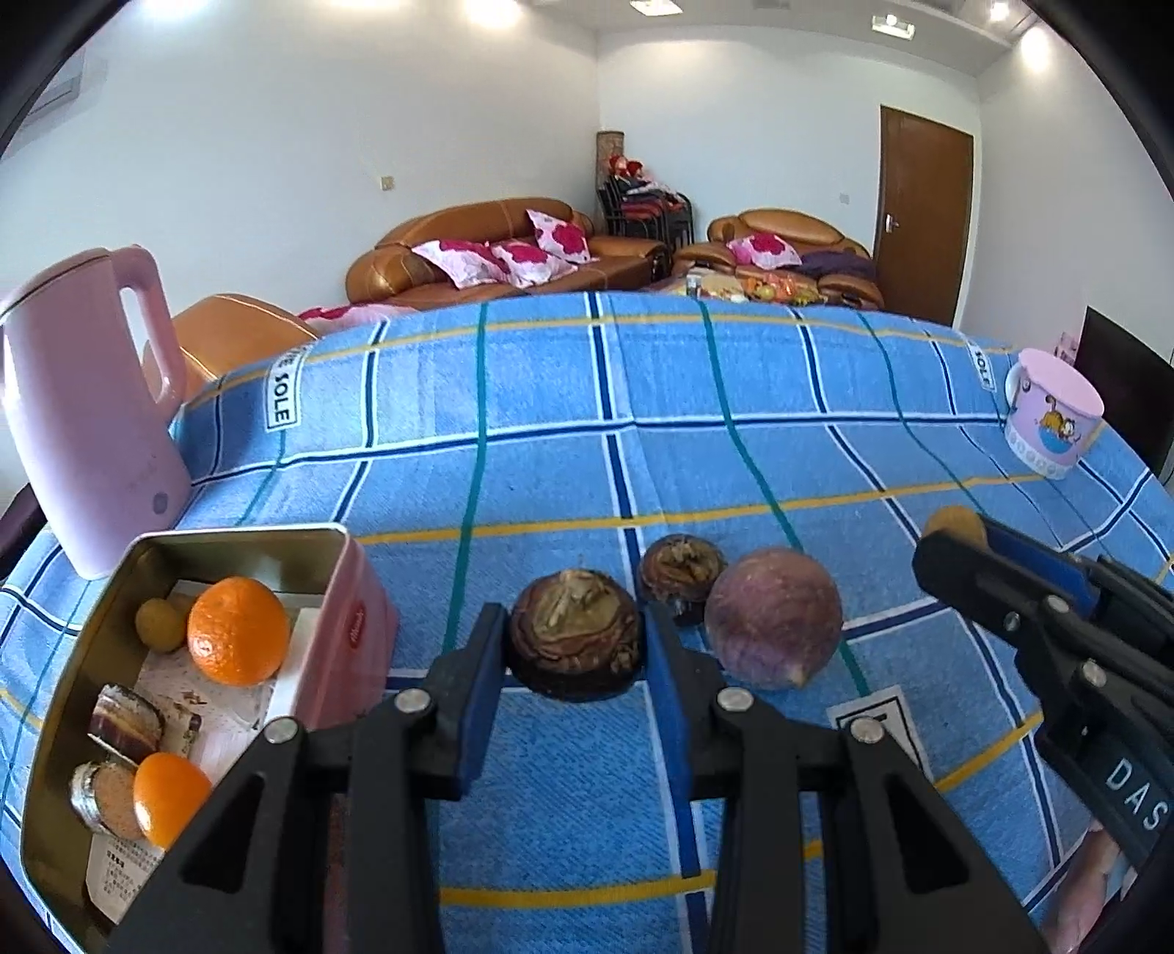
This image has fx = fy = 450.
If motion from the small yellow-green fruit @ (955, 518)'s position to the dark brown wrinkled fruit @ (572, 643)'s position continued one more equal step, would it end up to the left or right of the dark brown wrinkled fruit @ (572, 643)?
Left.

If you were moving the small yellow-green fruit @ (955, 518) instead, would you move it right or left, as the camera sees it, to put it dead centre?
Left.

